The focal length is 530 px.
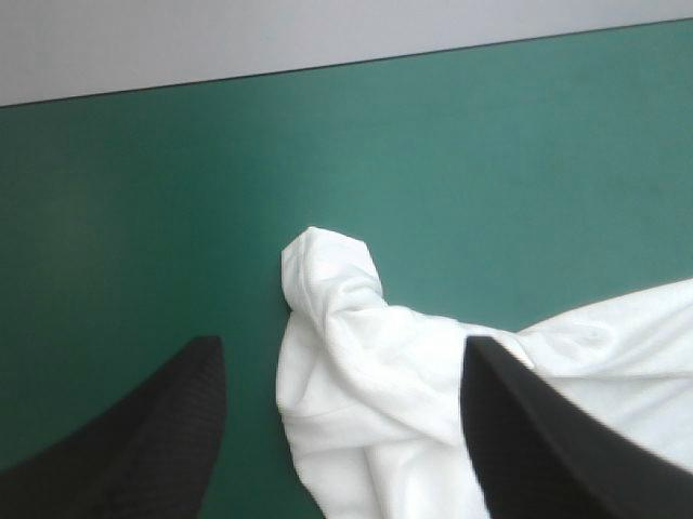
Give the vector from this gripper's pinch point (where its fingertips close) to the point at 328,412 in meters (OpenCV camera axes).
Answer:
(-0.009, 0.065, 0.168)

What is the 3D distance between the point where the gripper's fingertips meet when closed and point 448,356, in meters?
0.194

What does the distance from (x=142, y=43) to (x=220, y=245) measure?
166 mm

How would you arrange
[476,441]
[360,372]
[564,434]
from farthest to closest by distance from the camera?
[360,372]
[476,441]
[564,434]

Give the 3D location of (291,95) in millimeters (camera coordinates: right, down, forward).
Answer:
(-36, -98, 383)

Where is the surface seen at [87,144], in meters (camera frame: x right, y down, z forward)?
(-0.175, -0.061, 0.371)

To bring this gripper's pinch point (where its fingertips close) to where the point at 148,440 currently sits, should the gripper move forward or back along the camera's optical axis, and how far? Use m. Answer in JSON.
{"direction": "back", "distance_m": 0.043}

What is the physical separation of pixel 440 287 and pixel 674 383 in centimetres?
14.8

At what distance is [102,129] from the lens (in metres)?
0.375

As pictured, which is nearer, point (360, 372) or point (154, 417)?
point (154, 417)

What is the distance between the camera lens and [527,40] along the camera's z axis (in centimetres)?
39.8

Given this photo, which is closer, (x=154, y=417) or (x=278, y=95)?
(x=154, y=417)

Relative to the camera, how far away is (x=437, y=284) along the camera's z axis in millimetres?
343

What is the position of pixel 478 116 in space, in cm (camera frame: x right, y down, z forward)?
(9.6, -8.3, 37.9)

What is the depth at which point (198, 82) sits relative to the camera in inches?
15.21

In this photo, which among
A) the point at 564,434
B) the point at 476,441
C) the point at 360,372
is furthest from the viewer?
the point at 360,372

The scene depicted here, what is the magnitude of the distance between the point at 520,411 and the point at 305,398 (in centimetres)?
22.2

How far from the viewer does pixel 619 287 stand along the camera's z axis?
1.127ft

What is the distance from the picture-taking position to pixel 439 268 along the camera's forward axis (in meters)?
0.346

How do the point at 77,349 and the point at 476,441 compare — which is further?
the point at 77,349

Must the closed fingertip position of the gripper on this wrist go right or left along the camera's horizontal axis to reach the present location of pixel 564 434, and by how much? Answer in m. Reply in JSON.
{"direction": "right", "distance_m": 0.031}

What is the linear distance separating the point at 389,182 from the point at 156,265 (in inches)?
6.39

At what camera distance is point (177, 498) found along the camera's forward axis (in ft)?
0.294

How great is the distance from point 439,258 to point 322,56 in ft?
0.561

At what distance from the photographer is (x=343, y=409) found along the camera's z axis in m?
0.288

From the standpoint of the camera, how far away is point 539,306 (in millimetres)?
339

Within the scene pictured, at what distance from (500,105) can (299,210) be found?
0.531 feet
